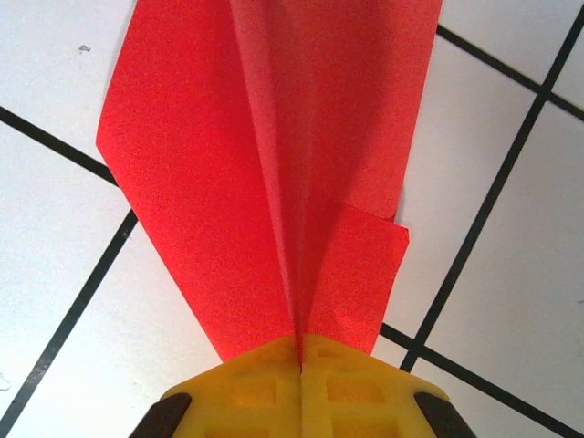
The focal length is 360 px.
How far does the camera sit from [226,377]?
71 mm

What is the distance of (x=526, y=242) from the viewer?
0.122 m

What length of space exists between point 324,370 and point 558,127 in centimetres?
12.1

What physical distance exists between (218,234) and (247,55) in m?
0.059

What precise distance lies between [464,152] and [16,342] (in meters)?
0.155

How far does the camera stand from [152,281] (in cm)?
11.2

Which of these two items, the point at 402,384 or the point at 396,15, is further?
the point at 396,15

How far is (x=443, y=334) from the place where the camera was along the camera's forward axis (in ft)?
0.386

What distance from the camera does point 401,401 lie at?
0.199 feet

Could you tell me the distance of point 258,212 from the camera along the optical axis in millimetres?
115

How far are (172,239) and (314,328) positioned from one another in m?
0.052

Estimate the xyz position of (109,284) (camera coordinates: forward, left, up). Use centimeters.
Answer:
(11.1, 5.6, -1.9)

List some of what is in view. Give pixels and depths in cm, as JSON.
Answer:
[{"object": "wings", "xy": [274, 156], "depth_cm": 11.5}]

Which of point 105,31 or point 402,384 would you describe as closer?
point 402,384

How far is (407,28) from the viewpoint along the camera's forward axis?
12.0cm

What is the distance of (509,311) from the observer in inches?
4.72

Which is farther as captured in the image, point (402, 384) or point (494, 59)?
point (494, 59)

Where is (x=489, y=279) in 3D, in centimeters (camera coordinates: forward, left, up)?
(12.0, -6.6, -1.9)
